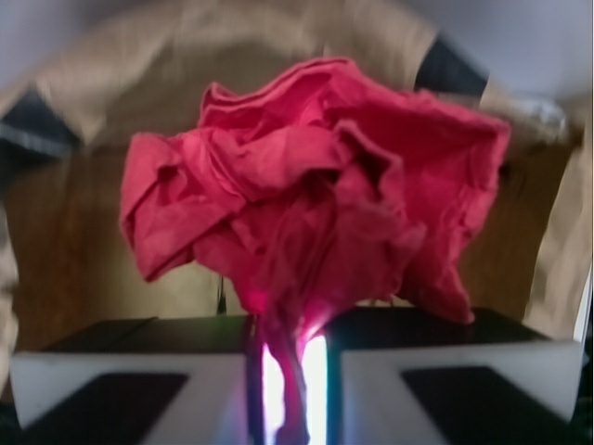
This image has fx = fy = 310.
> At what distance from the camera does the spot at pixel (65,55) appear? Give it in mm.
approx. 92 mm
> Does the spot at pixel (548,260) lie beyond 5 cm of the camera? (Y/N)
Y
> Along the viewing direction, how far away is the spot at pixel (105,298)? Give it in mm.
approx. 194 mm
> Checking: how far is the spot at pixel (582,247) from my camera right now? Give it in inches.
approx. 3.3 in
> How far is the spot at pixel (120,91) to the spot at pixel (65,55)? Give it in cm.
approx. 2.1 cm
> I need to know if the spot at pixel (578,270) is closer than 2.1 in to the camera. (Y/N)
N
